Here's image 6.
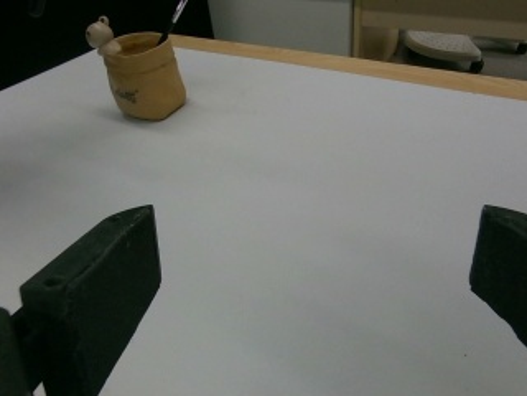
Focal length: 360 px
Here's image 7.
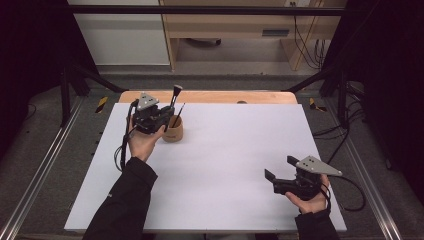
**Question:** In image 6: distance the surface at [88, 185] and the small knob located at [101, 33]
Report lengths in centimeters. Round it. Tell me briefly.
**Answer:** Just about 16 cm.

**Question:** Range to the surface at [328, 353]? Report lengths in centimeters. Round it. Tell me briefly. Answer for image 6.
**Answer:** Approximately 20 cm.

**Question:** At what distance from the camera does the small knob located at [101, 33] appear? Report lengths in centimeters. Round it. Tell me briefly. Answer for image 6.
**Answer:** Estimated at 37 cm.

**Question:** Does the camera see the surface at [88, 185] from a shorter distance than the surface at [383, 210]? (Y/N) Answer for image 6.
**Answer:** N

